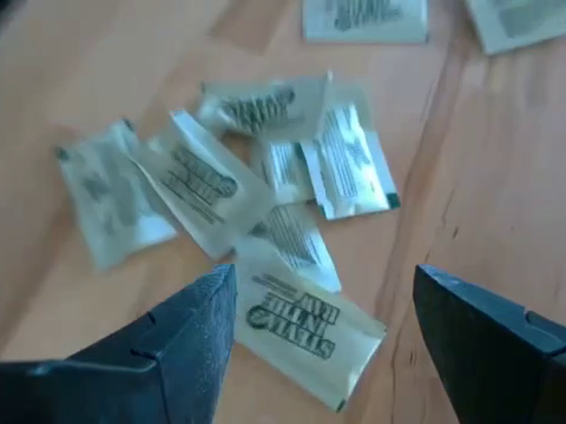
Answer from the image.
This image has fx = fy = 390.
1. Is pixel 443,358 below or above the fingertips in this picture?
Below
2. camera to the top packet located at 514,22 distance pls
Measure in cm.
18.8 cm
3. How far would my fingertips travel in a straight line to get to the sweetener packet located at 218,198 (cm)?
6.7 cm
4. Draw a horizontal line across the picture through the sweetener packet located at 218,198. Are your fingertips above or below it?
Below
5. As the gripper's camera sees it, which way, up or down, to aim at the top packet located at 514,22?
Up
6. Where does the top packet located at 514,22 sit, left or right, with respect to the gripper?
Right
